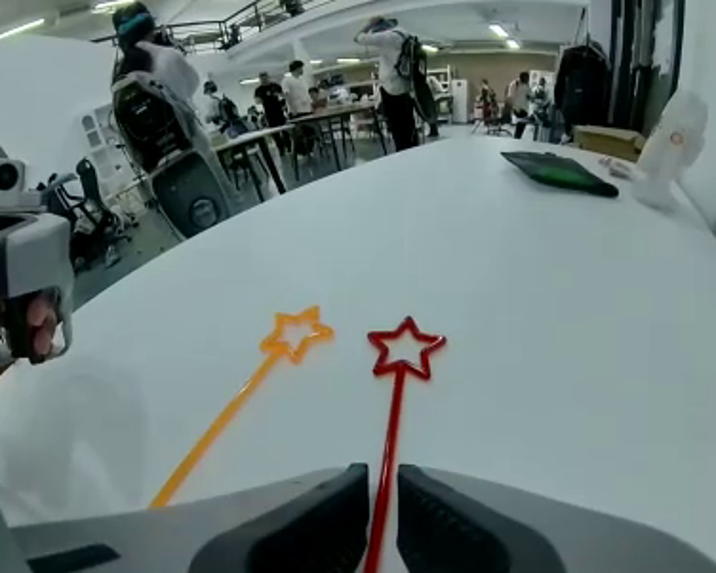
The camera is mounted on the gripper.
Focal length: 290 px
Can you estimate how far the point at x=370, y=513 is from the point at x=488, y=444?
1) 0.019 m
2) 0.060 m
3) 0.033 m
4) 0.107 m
2) 0.060 m

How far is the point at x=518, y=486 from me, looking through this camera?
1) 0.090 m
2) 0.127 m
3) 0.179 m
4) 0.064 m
1) 0.090 m

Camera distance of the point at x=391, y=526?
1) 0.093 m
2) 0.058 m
1) 0.093 m

